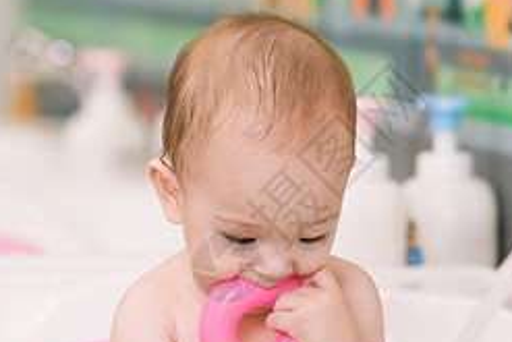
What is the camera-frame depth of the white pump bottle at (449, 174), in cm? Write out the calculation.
Edges: (424, 96), (469, 267)
Real size across the view ≈ 15.2 cm
Apparent size = √((469 − 424)² + (267 − 96)²) = 177 px
Focal length ≈ 2080 px
Distance from the camera = focal length × real size ÷ apparent size = 2080 × 15.2 ÷ 177 = 178.6 cm
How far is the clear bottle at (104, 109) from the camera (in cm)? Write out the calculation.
Edges: (104, 47), (104, 172)
Real size across the view ≈ 15.8 cm
Apparent size = 172 − 47 = 125 px
Distance from the camera = focal length × real size ÷ apparent size = 2080 × 15.8 ÷ 125 = 262.9 cm
